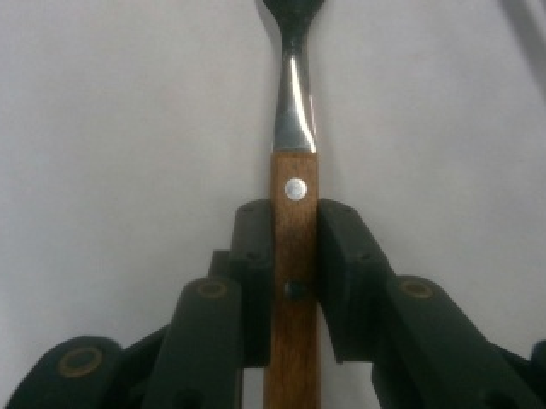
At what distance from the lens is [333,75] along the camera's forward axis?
0.388 feet

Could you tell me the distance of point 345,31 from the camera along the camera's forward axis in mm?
119

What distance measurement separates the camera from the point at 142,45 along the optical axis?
0.118m

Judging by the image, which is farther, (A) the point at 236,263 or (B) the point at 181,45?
(B) the point at 181,45

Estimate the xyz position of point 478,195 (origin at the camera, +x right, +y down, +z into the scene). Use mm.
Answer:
(63, -3, 116)

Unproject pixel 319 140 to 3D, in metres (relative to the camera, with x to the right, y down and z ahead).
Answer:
(0.015, -0.020, 0.117)

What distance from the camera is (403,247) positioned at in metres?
0.115

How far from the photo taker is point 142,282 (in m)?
0.113

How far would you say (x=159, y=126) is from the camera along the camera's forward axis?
11.6cm

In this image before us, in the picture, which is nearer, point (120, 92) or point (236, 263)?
point (236, 263)

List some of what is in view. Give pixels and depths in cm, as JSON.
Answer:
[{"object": "fork", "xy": [296, 92], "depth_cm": 10.1}]

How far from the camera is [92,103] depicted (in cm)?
11.7

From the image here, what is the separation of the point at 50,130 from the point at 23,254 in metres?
0.040

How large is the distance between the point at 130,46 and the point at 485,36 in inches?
4.48

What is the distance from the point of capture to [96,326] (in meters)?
0.112

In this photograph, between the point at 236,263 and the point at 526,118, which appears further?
the point at 526,118

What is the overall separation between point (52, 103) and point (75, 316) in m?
0.068

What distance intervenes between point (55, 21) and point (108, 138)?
44 mm
